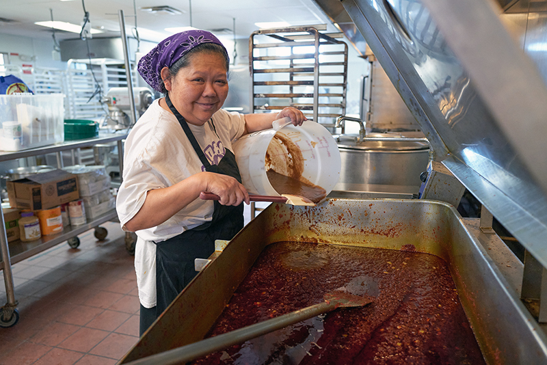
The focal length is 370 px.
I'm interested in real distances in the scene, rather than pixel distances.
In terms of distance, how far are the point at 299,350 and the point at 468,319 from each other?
50 centimetres

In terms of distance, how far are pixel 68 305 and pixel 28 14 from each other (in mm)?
5756

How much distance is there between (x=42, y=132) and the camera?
2.64 m

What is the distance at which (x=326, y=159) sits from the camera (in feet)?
5.28

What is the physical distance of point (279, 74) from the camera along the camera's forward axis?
29.2ft

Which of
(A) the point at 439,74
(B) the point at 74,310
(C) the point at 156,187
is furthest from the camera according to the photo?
(B) the point at 74,310

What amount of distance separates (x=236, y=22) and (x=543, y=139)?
23.8 ft

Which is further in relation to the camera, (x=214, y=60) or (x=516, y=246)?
(x=516, y=246)

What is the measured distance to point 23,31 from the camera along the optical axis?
7.64 metres

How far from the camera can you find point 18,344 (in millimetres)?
2156

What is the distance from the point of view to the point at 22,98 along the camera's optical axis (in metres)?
2.42

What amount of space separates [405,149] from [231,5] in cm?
450

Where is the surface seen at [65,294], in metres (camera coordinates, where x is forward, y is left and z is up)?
(2.72, 1.51, -0.81)

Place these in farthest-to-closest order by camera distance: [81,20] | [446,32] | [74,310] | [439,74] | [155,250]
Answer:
[81,20] → [74,310] → [155,250] → [439,74] → [446,32]

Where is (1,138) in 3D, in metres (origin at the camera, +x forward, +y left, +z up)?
(2.41, 1.75, 0.28)

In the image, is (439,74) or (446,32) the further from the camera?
(439,74)

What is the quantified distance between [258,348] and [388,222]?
2.70ft

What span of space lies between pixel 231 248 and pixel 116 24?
7.42 meters

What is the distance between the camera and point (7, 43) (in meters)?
8.00

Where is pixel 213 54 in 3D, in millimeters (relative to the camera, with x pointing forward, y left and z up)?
(1275, 204, 438)

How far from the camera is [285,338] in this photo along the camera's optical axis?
0.96 meters

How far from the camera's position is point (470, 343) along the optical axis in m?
0.95
